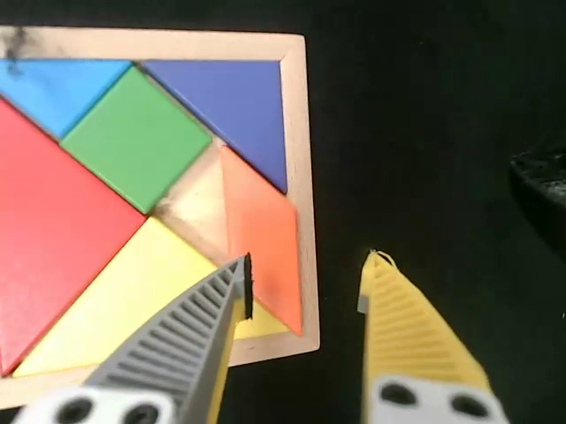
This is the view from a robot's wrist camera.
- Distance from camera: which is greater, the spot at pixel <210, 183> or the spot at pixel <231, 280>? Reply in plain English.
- It would be the spot at pixel <210, 183>.
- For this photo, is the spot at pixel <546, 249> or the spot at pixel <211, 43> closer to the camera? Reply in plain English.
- the spot at pixel <211, 43>
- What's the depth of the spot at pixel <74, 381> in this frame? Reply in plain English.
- Looks like 143 mm.
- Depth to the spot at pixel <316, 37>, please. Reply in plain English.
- Close to 158 mm.
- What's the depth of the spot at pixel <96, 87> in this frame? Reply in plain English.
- About 138 mm.
